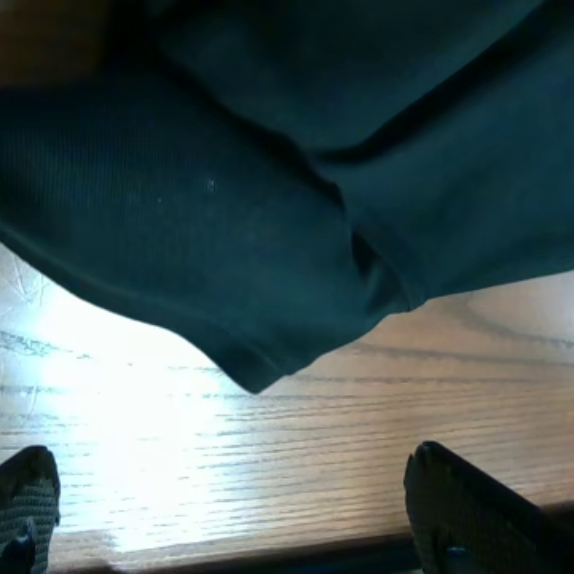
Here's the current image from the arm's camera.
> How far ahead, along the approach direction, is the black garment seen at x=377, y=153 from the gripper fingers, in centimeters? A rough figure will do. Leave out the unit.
10
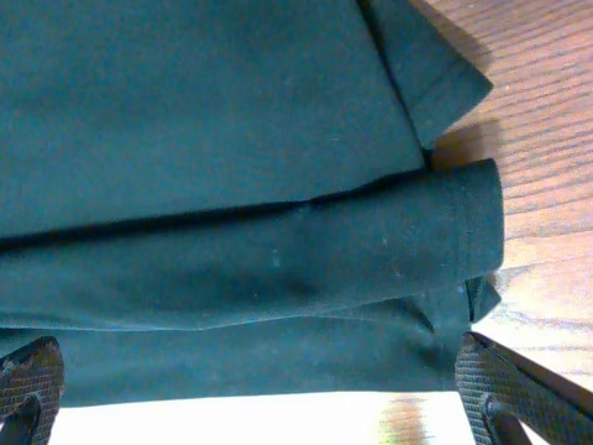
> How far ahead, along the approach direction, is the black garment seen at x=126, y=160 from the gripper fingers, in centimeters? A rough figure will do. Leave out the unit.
13
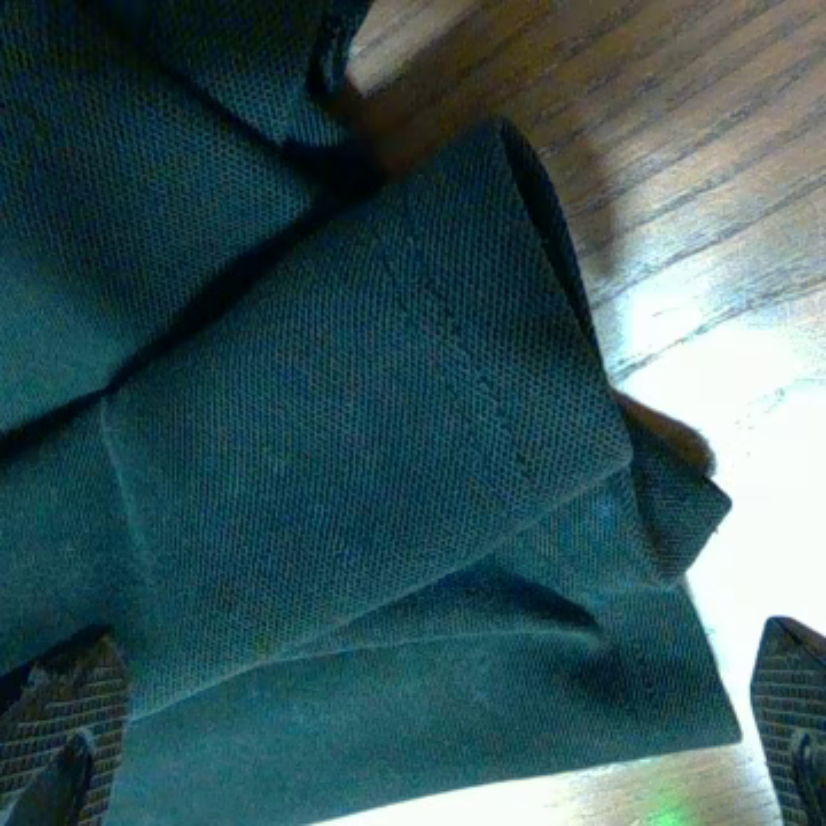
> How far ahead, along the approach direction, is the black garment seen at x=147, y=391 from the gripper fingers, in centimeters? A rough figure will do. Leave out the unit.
4
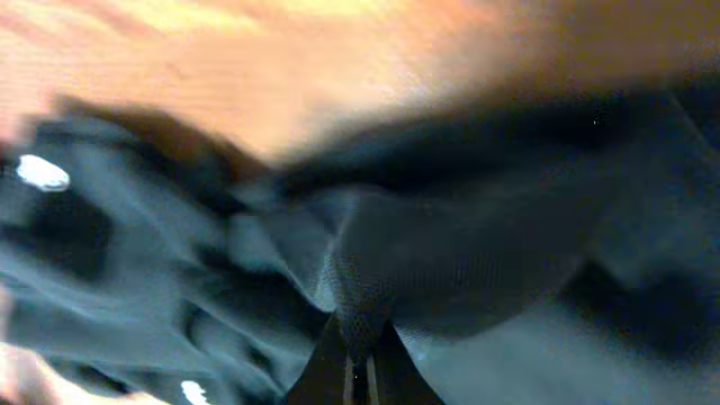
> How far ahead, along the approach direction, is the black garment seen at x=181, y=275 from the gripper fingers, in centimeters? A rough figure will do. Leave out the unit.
7
